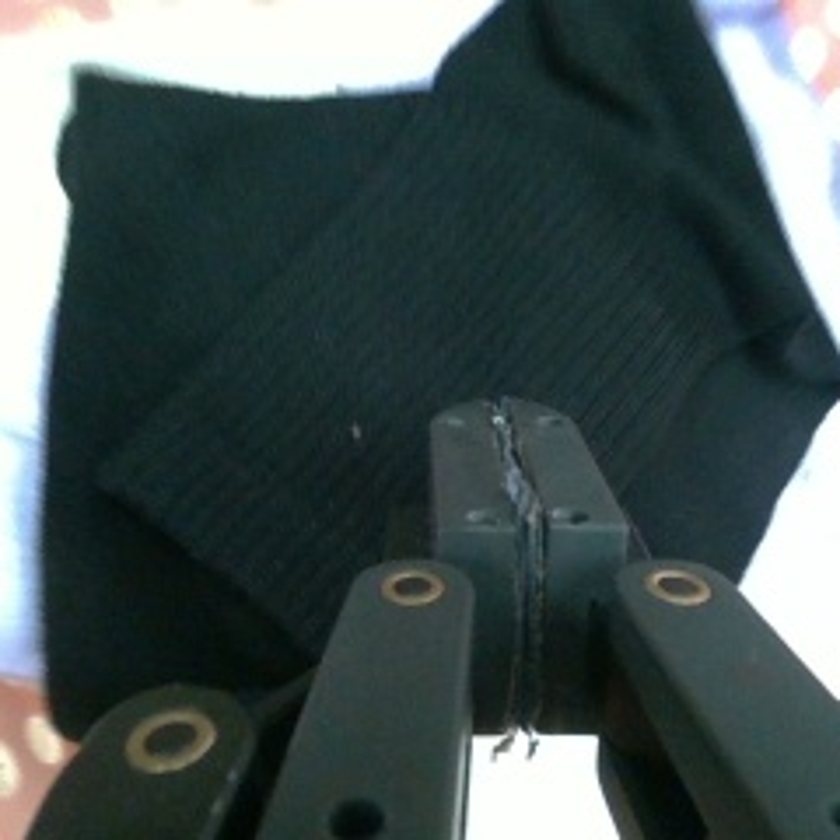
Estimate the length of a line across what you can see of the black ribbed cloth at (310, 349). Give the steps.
True size ≈ 14.5 cm
Edge pixels: (49, 412), (781, 236)
Size in pixels = √((781 − 49)² + (412 − 236)²) = 753 px
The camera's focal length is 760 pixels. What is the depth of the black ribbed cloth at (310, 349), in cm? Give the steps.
Distance from the camera = focal length × true size ÷ size in pixels = 760 × 14.5 ÷ 753 = 14.6 cm
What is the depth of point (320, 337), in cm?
13.5
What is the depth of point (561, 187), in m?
0.15
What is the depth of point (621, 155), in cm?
15.1
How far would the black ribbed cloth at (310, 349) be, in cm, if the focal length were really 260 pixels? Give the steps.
Distance from the camera = focal length × true size ÷ size in pixels = 260 × 14.5 ÷ 753 = 5.0 cm
